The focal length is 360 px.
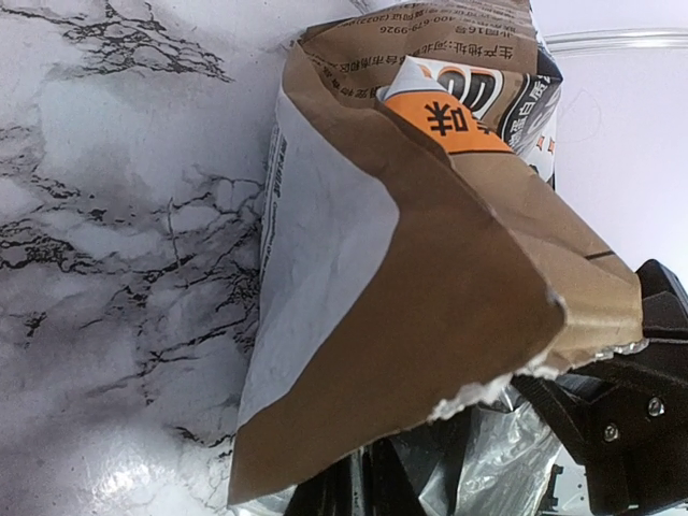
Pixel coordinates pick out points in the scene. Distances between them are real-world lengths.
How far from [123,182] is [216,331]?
0.062 m

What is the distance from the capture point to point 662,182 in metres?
0.492

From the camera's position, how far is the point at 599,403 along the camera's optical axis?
0.357 feet

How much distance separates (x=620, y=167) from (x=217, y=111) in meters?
0.706

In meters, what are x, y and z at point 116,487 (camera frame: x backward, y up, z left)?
(-0.082, -0.069, 0.073)

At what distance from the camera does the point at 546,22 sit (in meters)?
0.512

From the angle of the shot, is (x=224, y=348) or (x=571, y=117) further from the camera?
(x=571, y=117)

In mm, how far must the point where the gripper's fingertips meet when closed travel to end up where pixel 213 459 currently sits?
61

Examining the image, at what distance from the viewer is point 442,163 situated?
68 mm

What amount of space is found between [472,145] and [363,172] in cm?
2.9

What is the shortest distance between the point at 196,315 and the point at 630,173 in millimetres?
733

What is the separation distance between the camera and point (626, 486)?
0.308 feet

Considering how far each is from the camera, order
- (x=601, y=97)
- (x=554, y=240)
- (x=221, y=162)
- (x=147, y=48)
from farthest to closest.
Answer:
(x=601, y=97) → (x=221, y=162) → (x=147, y=48) → (x=554, y=240)

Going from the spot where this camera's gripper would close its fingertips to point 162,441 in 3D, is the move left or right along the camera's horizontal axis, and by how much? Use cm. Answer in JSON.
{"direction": "left", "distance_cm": 6.4}

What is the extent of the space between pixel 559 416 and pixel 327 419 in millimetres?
93

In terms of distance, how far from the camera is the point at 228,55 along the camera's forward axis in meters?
0.128

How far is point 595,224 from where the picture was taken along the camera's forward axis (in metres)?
0.569

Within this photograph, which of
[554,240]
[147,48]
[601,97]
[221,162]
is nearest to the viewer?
[554,240]

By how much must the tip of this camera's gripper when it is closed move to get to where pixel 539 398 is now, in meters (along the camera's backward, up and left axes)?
(-0.013, 0.008, -0.063)

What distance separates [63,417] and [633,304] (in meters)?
0.153

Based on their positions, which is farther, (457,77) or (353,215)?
(457,77)

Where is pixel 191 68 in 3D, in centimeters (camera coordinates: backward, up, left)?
(-11.3, 7.4, 5.9)

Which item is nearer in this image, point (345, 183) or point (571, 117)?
point (345, 183)

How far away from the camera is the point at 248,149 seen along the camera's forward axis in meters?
0.140

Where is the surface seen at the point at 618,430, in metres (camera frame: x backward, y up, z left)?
(-0.099, -0.061, -0.099)

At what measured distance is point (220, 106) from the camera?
127mm

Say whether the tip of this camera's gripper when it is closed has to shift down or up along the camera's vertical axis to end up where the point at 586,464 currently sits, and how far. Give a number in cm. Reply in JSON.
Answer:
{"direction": "down", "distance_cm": 2.8}
